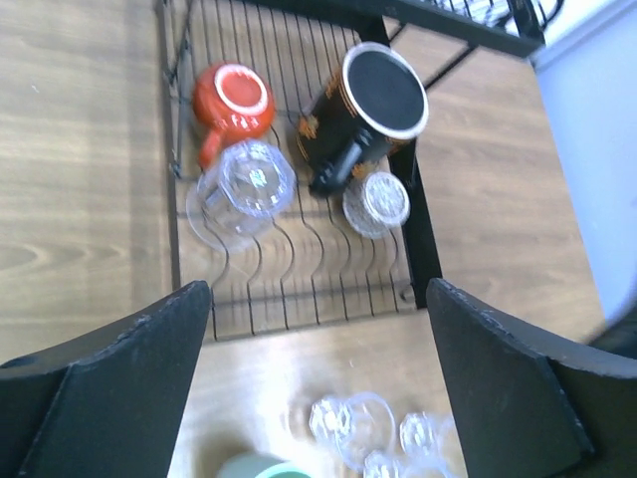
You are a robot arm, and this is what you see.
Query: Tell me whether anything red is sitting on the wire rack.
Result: Yes, there is a red item on the rack.
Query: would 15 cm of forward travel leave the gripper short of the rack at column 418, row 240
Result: Yes.
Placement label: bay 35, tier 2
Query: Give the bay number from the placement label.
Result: The bay number is 35.
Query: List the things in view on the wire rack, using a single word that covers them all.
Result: Drinkware
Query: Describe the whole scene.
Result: A dark wire rack stands on a wood-grain surface and holds a red mug, a black mug and clear glassware. More stemmed clear glasses and a greenish round object are near the bottom edge. Two dark gripper fingers reach in from the lower corners.
